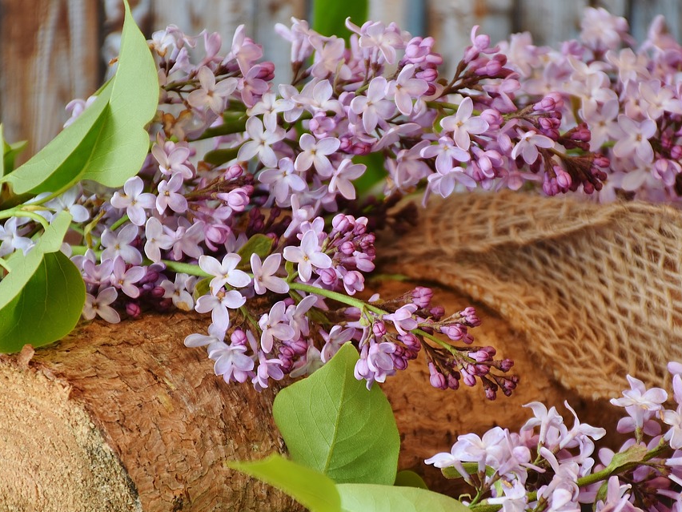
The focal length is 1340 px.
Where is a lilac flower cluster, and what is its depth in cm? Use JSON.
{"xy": [311, 197], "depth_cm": 50.5}
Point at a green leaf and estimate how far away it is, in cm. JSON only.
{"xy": [22, 302], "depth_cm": 43.5}
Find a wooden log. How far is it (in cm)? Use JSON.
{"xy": [148, 449], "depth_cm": 44.2}
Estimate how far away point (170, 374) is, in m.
0.468
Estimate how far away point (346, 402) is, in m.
0.434
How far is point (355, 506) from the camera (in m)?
0.383
